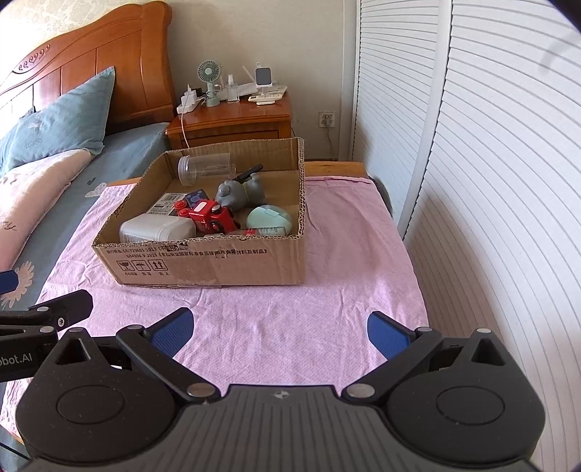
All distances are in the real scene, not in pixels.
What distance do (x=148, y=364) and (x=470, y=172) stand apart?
0.527 m

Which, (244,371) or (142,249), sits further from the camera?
(142,249)

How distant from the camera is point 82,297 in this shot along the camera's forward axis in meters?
0.131

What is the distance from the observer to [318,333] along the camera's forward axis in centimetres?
26.8

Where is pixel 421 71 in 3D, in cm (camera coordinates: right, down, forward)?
(35.4, -45.2, 50.8)

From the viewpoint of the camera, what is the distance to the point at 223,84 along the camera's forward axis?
103.3cm

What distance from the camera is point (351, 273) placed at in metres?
0.316

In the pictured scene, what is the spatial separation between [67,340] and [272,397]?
72 mm

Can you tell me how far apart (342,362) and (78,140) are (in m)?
1.150

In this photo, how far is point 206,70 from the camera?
0.917m

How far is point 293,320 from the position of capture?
28.0 centimetres

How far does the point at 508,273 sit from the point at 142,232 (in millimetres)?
515

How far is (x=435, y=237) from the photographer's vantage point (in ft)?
1.801

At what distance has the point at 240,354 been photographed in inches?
10.11

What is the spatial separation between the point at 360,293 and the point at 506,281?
10.29 inches

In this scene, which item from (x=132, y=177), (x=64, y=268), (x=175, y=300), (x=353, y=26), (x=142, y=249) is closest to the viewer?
(x=142, y=249)

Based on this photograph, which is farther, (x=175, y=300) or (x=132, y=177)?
(x=132, y=177)

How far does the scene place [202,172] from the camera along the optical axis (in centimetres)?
42.8

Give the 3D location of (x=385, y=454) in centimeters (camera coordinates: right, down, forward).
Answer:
(1.9, 3.7, 3.6)

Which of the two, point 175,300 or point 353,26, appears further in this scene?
point 353,26

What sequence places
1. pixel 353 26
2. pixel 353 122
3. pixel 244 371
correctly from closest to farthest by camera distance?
pixel 244 371, pixel 353 26, pixel 353 122

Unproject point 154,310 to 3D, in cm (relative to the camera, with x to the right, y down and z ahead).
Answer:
(-15.5, 7.4, 29.6)

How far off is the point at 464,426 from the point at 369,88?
1177 millimetres
